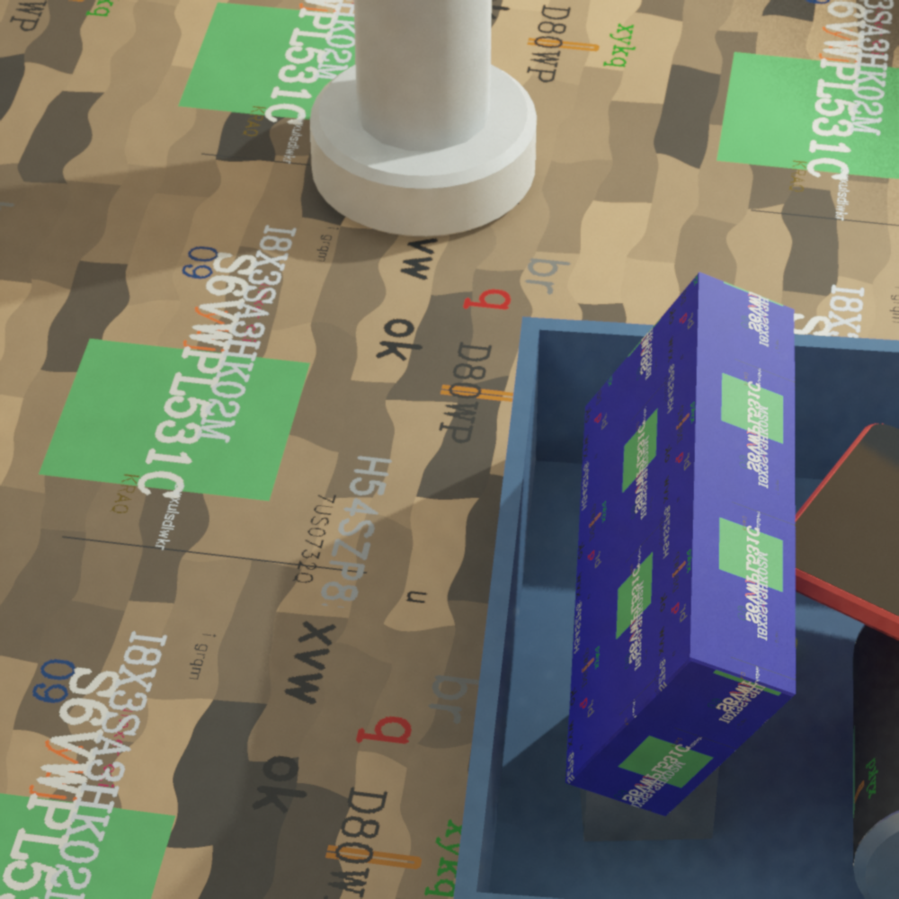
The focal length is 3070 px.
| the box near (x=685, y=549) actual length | 0.193 m |
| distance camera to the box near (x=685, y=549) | 1.038 m |
